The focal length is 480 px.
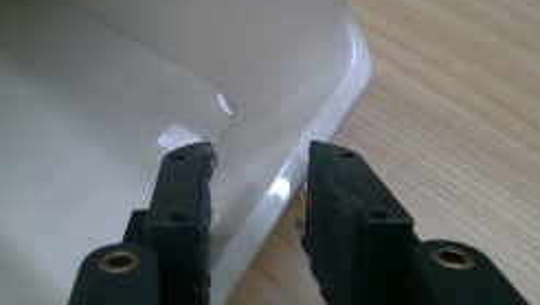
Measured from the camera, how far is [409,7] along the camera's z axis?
21.8cm

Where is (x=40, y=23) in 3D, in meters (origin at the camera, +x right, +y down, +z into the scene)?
(-0.101, -0.057, 0.198)

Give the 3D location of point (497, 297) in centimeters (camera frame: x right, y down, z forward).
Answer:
(2.9, 1.8, 6.4)

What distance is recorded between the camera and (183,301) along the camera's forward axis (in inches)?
2.90

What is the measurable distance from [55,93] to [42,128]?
1.6cm

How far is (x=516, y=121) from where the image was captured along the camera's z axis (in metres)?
0.190

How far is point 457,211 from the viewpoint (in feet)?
0.557

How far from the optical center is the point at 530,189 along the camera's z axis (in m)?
0.176

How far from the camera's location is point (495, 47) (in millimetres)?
208

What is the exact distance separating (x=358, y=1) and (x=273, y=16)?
85 mm

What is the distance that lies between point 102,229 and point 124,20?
89mm

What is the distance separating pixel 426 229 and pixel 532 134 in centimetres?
5.9

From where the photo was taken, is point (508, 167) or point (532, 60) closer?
point (508, 167)

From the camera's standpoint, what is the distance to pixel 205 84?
19.0 cm

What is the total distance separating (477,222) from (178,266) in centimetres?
12.7

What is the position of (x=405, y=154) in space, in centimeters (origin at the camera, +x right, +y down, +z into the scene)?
(4.8, 0.1, 18.0)

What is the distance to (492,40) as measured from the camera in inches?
8.28

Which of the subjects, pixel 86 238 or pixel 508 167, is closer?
pixel 86 238

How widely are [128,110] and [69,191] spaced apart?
3.9 cm

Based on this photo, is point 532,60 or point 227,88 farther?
point 532,60

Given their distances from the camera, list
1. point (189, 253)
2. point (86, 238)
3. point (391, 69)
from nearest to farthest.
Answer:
1. point (189, 253)
2. point (86, 238)
3. point (391, 69)

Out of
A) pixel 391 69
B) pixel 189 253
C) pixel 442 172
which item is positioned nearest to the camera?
pixel 189 253

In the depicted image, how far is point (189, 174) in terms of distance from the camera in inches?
3.44
